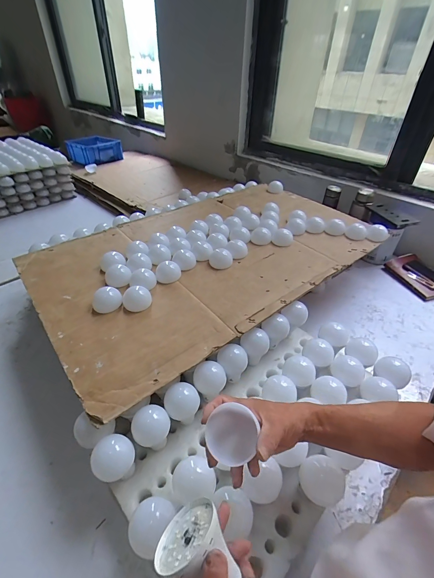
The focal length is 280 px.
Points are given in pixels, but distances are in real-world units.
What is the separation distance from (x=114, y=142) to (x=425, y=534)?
2129 millimetres

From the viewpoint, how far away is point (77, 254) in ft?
2.701

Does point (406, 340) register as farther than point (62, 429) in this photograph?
Yes

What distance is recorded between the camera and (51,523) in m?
0.507

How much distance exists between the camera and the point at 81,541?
488 mm

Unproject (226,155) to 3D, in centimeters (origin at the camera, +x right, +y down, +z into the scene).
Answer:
(5.0, -72.1, 154.2)

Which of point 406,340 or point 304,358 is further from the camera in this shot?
point 406,340

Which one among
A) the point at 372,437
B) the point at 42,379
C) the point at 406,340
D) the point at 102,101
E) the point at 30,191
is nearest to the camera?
the point at 372,437

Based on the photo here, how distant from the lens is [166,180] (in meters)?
1.604

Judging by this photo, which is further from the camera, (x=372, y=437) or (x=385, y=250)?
(x=385, y=250)

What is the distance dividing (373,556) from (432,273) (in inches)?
42.48

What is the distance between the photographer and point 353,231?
3.119 feet

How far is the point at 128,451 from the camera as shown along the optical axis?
469mm

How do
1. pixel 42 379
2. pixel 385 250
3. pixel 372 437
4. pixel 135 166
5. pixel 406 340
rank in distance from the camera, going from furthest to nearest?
pixel 135 166 > pixel 385 250 > pixel 406 340 > pixel 42 379 > pixel 372 437

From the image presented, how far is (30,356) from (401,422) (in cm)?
85.7

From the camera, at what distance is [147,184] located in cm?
156.8

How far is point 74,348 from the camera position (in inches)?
22.54

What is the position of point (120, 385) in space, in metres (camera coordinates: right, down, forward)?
(-0.176, 0.175, 0.518)

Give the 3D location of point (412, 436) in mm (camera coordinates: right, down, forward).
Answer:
(251, 190, 367)

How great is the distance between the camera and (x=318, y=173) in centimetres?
129.9

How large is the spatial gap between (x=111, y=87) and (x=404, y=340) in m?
2.586

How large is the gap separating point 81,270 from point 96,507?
53.4cm

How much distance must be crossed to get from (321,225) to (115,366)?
776 millimetres
